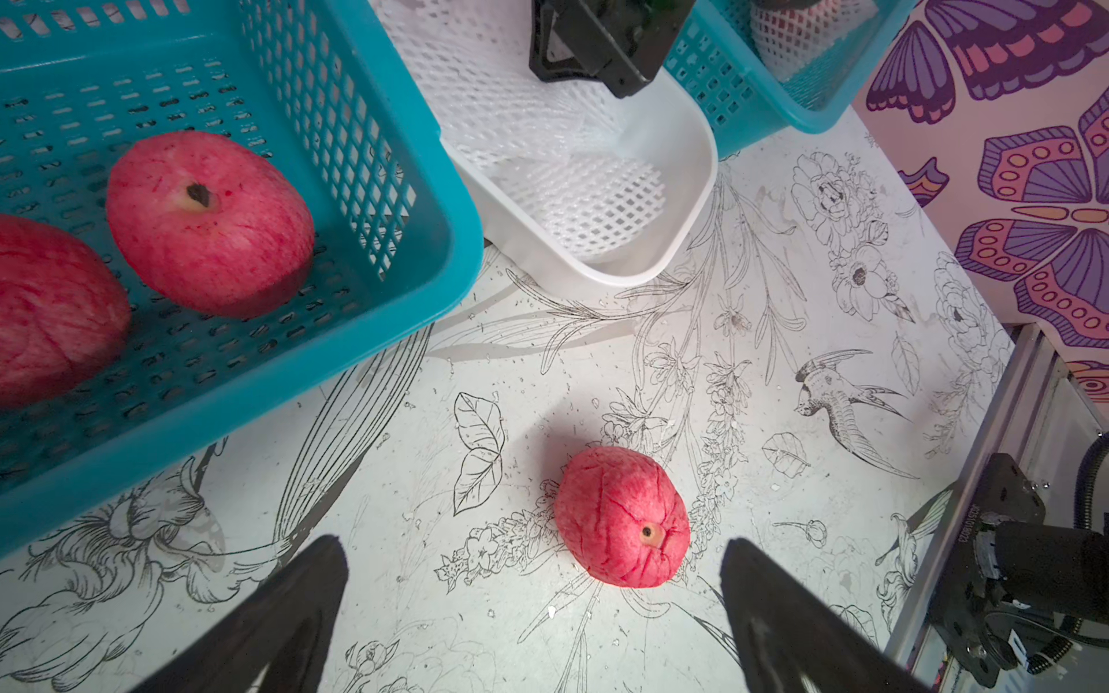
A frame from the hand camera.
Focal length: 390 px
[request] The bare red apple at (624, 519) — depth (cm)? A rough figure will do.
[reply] Roughly 19 cm from the viewpoint.
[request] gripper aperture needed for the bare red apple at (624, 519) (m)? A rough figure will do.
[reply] Something like 0.07 m.
